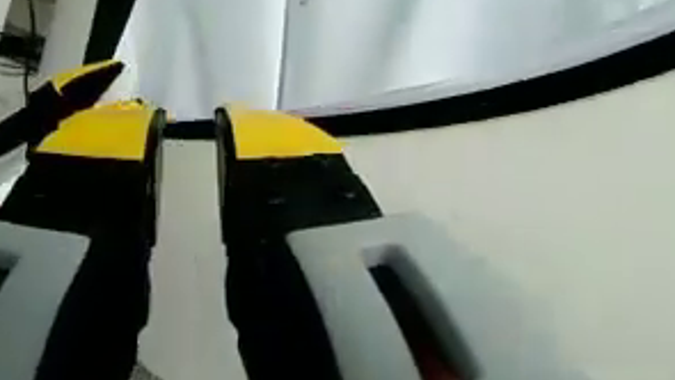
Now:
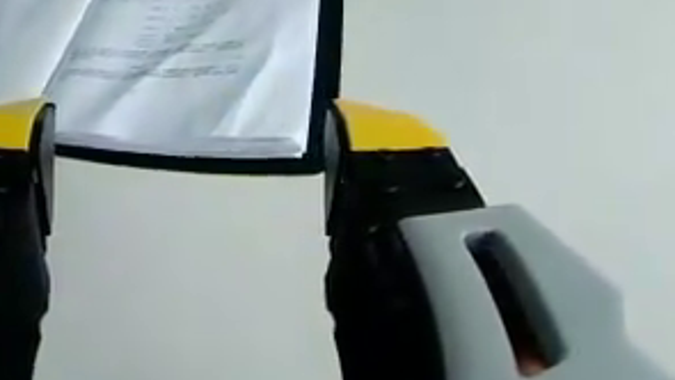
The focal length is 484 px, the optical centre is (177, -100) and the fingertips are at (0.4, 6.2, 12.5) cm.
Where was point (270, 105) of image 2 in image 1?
out of view
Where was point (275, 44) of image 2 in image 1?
out of view
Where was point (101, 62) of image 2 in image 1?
out of view
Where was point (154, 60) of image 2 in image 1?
out of view
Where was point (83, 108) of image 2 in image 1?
[362, 41]
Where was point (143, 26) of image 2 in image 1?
out of view
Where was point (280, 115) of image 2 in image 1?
out of view
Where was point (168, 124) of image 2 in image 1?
[537, 11]
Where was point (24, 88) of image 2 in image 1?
[254, 43]
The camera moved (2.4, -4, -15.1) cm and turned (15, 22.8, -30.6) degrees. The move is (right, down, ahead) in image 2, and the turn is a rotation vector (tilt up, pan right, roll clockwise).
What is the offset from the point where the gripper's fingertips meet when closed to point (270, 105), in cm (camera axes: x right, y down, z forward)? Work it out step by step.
Match in image 1: out of view, so can't triangulate
Depth by eye ≈ 23.8 cm
Right of the camera ≈ 5.0 cm
Down from the camera ≈ 10.9 cm
Offset = (right, down, depth) - fingertips = (5.0, 10.9, 23.8) - (0.4, 6.2, 12.5) = (4.6, 4.7, 11.3) cm
Between the fingers? no
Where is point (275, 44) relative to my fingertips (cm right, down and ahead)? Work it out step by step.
Match in image 1: out of view, so can't triangulate
Depth by eye ≈ 27.5 cm
Right of the camera ≈ 5.8 cm
Down from the camera ≈ 8.5 cm
Offset = (right, down, depth) - fingertips = (5.8, 8.5, 27.5) - (0.4, 6.2, 12.5) = (5.4, 2.3, 15.0) cm
Between the fingers? no
